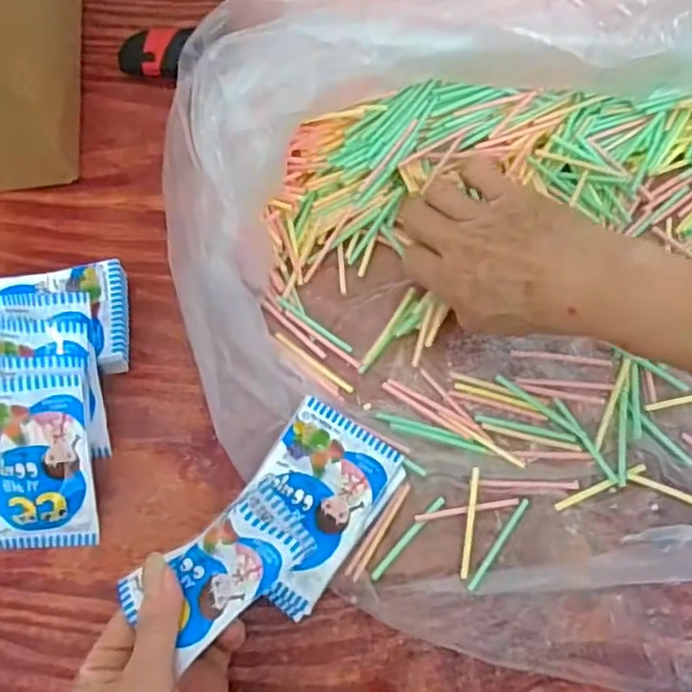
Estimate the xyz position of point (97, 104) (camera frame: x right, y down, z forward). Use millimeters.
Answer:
(-191, -186, 523)

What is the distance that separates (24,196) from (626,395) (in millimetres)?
440

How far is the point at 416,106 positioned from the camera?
46.9cm

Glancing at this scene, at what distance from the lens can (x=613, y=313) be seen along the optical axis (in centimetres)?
33.2

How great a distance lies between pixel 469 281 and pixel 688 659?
239 millimetres

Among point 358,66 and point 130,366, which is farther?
point 130,366

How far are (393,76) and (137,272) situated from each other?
222mm

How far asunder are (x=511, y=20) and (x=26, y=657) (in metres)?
0.448

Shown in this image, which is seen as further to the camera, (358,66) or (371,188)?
(371,188)

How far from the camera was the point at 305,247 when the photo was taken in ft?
1.547

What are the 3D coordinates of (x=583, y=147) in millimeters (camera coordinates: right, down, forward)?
(166, -139, 476)

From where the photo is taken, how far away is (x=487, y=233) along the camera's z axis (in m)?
0.393

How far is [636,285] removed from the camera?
323mm

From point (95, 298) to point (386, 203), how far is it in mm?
204

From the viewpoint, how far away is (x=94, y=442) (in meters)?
0.427

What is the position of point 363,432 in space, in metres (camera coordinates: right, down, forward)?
(0.011, 0.052, 0.414)

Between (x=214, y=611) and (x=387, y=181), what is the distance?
0.295 m

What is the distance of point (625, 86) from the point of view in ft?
1.490

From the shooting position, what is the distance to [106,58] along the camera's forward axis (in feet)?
1.784

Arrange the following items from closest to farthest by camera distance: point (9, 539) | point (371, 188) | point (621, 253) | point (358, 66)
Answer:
point (621, 253) < point (358, 66) < point (9, 539) < point (371, 188)

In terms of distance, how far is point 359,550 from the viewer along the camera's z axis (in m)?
0.404

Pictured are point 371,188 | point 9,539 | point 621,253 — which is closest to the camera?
point 621,253
